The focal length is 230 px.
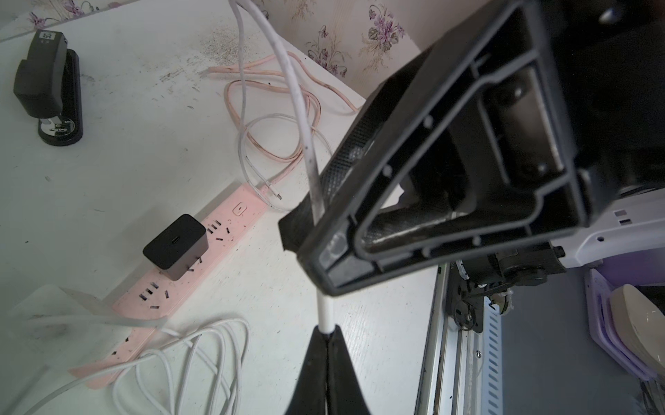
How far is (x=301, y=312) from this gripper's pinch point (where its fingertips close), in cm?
22.5

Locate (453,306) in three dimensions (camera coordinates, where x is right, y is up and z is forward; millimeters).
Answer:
(204, -158, 382)

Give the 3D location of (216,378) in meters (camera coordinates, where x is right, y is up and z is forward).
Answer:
(-0.118, -0.171, 0.244)

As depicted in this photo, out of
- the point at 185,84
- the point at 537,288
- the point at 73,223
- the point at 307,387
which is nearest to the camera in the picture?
the point at 307,387

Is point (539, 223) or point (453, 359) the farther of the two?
point (453, 359)

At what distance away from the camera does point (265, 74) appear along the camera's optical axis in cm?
46.2

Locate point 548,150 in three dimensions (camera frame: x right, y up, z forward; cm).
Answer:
(5.9, 1.4, 6.2)

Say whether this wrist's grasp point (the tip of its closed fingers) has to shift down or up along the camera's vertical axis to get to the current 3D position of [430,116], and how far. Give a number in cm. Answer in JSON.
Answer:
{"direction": "up", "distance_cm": 7.2}

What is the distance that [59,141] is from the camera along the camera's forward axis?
0.277 metres

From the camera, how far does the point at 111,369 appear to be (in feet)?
0.649

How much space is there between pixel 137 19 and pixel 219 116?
228mm

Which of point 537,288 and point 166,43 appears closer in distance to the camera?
point 166,43

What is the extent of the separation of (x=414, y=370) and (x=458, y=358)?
0.086 meters

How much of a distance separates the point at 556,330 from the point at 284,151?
2.031 ft

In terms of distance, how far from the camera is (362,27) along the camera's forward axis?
0.530 m

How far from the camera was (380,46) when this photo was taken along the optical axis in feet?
1.777

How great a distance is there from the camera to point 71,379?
0.682 ft

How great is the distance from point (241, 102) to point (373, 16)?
346mm

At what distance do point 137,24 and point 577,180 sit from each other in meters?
0.596

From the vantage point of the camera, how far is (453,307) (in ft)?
1.253

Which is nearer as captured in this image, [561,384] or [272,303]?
[272,303]

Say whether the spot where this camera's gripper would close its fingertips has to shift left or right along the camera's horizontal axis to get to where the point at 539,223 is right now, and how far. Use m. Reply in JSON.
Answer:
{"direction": "right", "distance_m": 0.063}

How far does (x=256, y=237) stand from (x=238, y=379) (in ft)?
0.497

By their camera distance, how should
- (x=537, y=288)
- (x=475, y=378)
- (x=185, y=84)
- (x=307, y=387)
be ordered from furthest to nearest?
(x=537, y=288), (x=185, y=84), (x=475, y=378), (x=307, y=387)

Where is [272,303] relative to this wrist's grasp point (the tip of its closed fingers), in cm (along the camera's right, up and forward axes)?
(-7.1, -6.7, 19.9)

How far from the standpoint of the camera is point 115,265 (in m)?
0.253

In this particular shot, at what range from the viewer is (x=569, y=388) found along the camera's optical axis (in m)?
0.410
